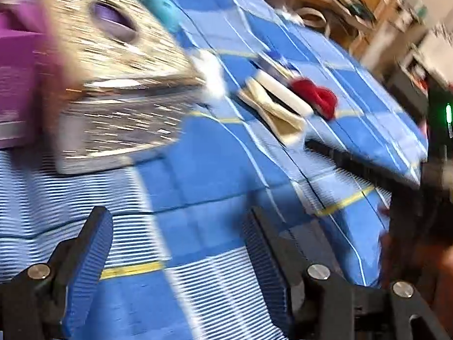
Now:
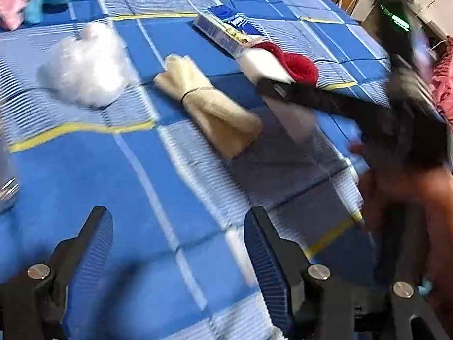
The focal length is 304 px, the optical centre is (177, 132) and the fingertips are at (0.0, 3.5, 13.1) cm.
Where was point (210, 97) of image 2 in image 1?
[275, 107]
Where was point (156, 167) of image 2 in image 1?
[248, 145]
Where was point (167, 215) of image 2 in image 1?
[260, 170]
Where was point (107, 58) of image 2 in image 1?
[215, 74]
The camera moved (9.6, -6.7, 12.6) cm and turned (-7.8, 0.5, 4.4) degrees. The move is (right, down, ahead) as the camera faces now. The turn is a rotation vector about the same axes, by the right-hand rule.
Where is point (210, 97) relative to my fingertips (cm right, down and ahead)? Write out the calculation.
Match in image 1: (275, 107)
Lens distortion: too large to triangulate
Estimated depth ≈ 26.3 cm
Right of the camera = (x − centre x) × depth / focal length = (210 − 177) × 26.3 / 304 = 2.9 cm
Down from the camera = (y − centre y) × depth / focal length = (97 − 132) × 26.3 / 304 = -3.0 cm
Offset = (right, down, depth) − fingertips = (2.9, -3.0, 26.3) − (0.0, 3.5, 13.1) = (2.9, -6.5, 13.2) cm
Would closing now pinch that exact spot? no
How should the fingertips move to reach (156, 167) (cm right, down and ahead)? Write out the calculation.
Match in image 1: (248, 145)
Lens distortion: small
Corrected for the turn = (248, 145) rotated by (7.8, -0.5, -4.4) degrees = (245, 98)
Parallax in x = 245 − 156 = 89 px
Pixels from centre = 245 − 177 = 68 px
Depth = (focal length × move right − pixels from centre × move ahead) / parallax = (304 × 9.6 − 68 × 12.6) / 89 = (2918.4 − 856.8) / 89 = 2061.6 / 89 = 23.2 cm
Right of the camera = (x − centre x) × depth / focal length = (156 − 177) × 23.2 / 304 = -1.6 cm
Down from the camera = (y − centre y) × depth / focal length = (167 − 132) × 23.2 / 304 = 2.7 cm
Offset = (right, down, depth) − fingertips = (-1.6, 2.7, 23.2) − (0.0, 3.5, 13.1) = (-1.6, -0.8, 10.1) cm
Would closing now pinch that exact spot? no
